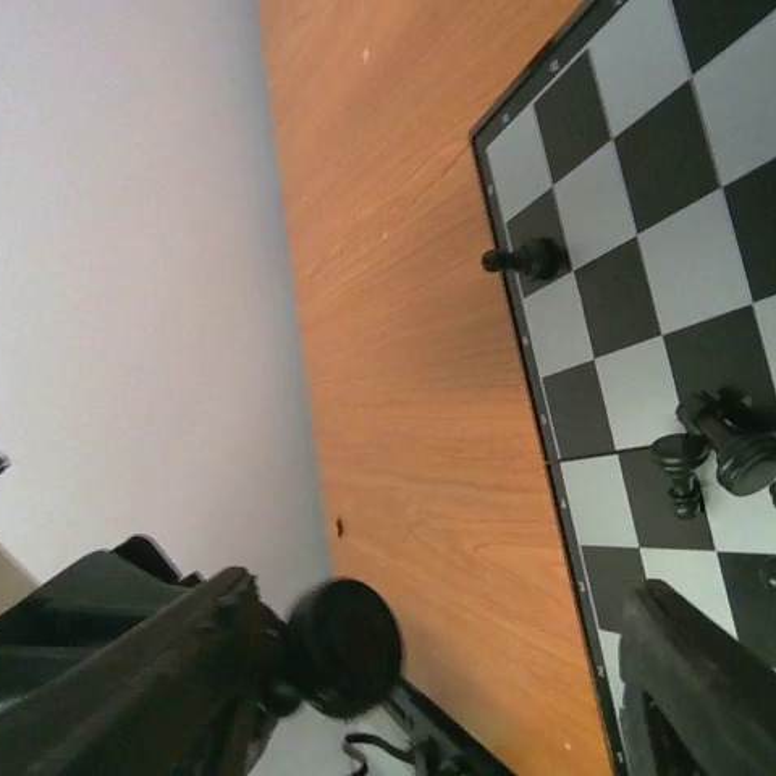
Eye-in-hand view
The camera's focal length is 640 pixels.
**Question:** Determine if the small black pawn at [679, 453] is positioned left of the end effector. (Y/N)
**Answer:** N.

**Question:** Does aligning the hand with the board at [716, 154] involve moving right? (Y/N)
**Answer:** Y.

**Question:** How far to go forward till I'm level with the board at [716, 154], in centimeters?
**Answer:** 10.5

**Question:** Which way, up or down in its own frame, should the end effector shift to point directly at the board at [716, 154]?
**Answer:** up

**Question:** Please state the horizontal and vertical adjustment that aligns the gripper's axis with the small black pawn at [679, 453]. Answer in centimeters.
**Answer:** 6.3 to the right, 2.4 down

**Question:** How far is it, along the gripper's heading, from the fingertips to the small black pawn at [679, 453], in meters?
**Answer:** 0.077

